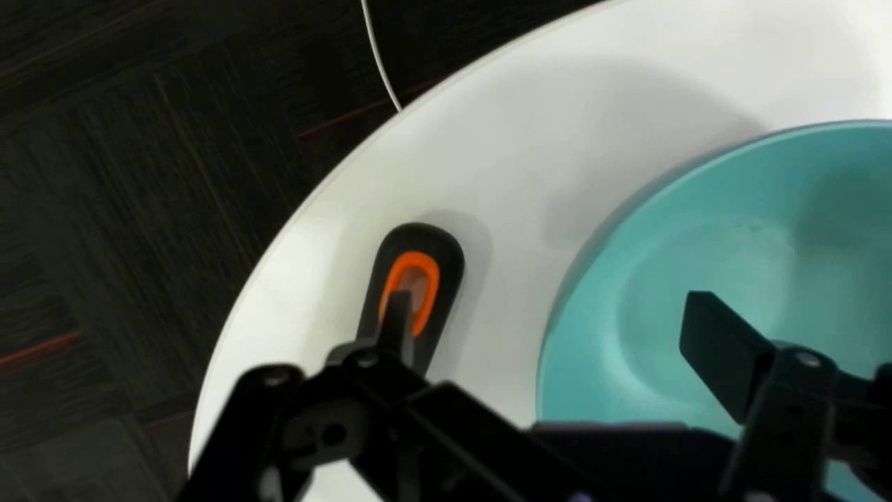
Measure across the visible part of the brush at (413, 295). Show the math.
True span ≈ 3.6 cm
Edge pixels: (370, 279), (451, 309)
Span in the image = sqrt((451 - 370)^2 + (309 - 279)^2) = 86 px
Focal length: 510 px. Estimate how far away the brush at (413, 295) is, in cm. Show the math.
Depth = focal length * true span / span in the image = 510 * 3.6 / 86 = 21.3 cm
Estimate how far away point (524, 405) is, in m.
0.257
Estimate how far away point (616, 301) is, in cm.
23.8
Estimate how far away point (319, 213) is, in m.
0.227
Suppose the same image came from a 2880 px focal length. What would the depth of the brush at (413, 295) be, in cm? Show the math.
Depth = focal length * true span / span in the image = 2880 * 3.6 / 86 = 120.6 cm
